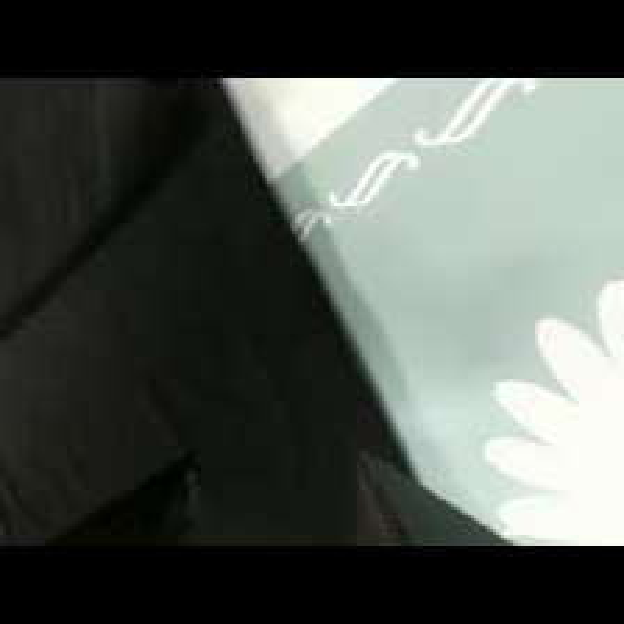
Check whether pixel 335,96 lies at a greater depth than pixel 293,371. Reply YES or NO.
NO.
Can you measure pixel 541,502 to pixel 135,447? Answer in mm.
That's roughly 218 millimetres.
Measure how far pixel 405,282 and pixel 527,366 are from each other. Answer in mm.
Approximately 45 millimetres.
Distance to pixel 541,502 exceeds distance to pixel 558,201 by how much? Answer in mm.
That's about 33 millimetres.
